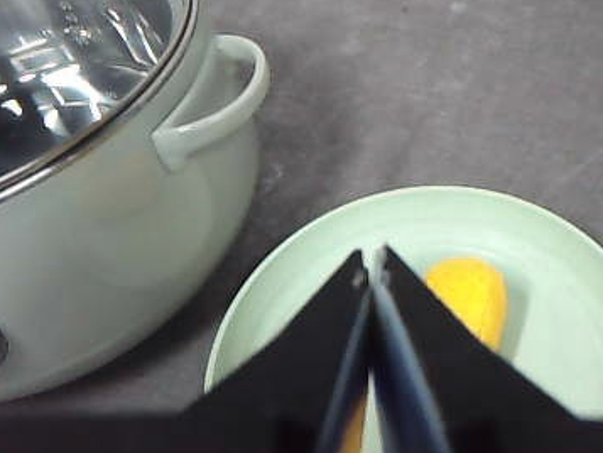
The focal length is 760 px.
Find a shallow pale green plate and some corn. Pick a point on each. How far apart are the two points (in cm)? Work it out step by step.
Shallow pale green plate: at (580, 335), depth ≈ 35.6 cm
Corn: at (467, 283), depth ≈ 34.5 cm
Difference in the image plane ≈ 6.0 cm
Depth difference = 35.6 - 34.5 = 1.1 cm
Total distance = √(difference in the image plane² + depth difference²) = √(6.0² + 1.1²) = 6.1 cm
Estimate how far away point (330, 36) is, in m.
0.569
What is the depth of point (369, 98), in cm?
51.0
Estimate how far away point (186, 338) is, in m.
0.392
